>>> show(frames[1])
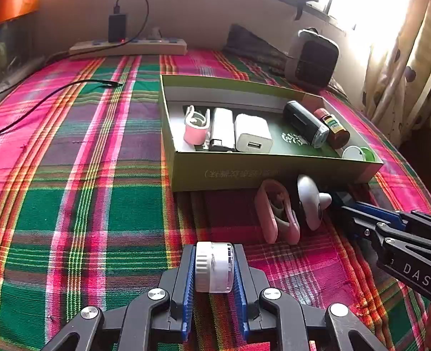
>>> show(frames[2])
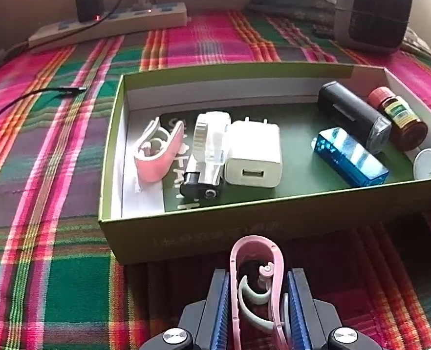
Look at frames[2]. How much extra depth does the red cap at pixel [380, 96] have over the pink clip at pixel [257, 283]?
The depth offset of the red cap at pixel [380, 96] relative to the pink clip at pixel [257, 283] is 4.2 inches.
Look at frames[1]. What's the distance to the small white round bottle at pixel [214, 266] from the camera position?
The z-distance from the camera to the small white round bottle at pixel [214, 266] is 4.1 inches.
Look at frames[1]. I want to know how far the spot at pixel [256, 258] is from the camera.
The range from the camera to the spot at pixel [256, 258] is 5.2 inches.
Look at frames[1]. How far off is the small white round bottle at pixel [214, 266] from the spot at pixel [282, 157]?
The straight-line distance between the spot at pixel [282, 157] and the small white round bottle at pixel [214, 266] is 3.6 inches.
